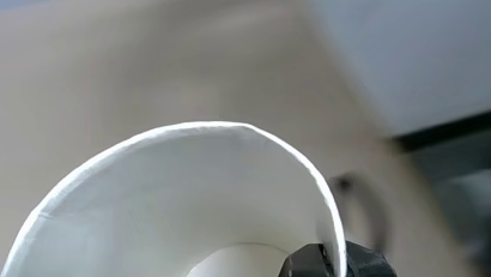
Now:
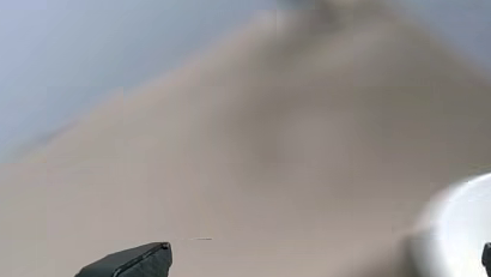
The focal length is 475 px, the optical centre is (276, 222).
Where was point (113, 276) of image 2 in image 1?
on the gripper
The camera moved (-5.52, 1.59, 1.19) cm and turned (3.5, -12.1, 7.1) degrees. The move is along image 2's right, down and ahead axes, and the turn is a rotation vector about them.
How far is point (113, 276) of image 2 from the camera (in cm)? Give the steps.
Match in image 1: it moves with the camera, so can't triangulate
Estimated depth ≈ 7.4 cm
